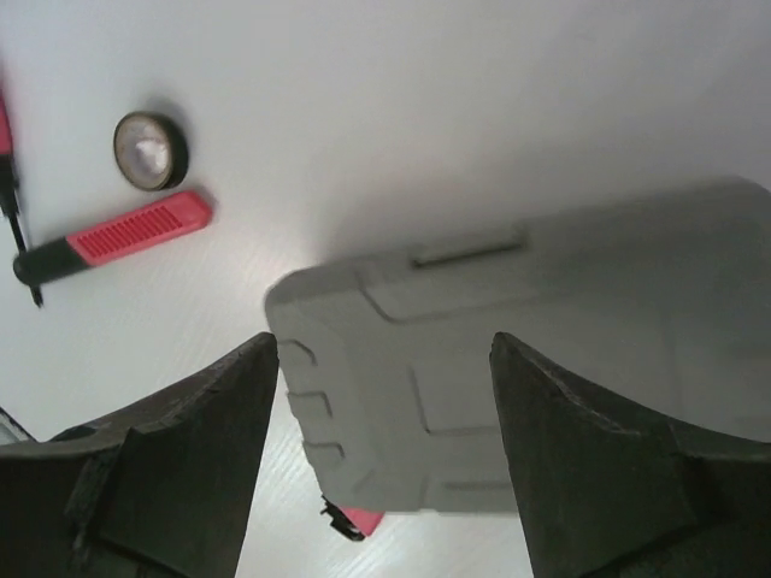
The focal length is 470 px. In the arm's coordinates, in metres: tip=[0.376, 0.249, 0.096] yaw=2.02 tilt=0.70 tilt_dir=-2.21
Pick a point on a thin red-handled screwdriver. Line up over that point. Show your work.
Thin red-handled screwdriver: pixel (9, 204)
Going straight down, the gripper lands at: (419, 305)
Error right in the image ≈ -0.296 m
Error up in the image ≈ 0.024 m
Image right, in the arm's axes = (cos(yaw), sin(yaw)) = (cos(2.02), sin(2.02)) = (-0.434, 0.901)
Image up, in the arm's axes = (-sin(yaw), cos(yaw)) = (-0.901, -0.434)
Move = error right × image right + error up × image up = -0.296 × (-0.434, 0.901) + 0.024 × (-0.901, -0.434) = (0.107, -0.277) m
Goal = tip + move = (0.376, 0.249) + (0.107, -0.277) = (0.483, -0.028) m
Length of the move = √(0.107² + (-0.277)²) = 0.297 m
Lined up to begin with (within 0.02 m)? 0.297 ≥ 0.02, so no
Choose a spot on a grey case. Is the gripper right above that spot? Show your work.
Grey case: pixel (643, 294)
Going straight down, the gripper lands at: (419, 305)
Error right in the image ≈ 0.078 m
Error up in the image ≈ 0.014 m
Image right, in the arm's axes = (cos(yaw), sin(yaw)) = (cos(2.02), sin(2.02)) = (-0.434, 0.901)
Image up, in the arm's axes = (-sin(yaw), cos(yaw)) = (-0.901, -0.434)
Move = error right × image right + error up × image up = 0.078 × (-0.434, 0.901) + 0.014 × (-0.901, -0.434) = (-0.046, 0.064) m
Goal = tip + move = (0.376, 0.249) + (-0.046, 0.064) = (0.330, 0.313) m
Length of the move = √((-0.046)² + 0.064²) = 0.079 m
Lined up (within 0.02 m)? 0.079 ≥ 0.02, so no
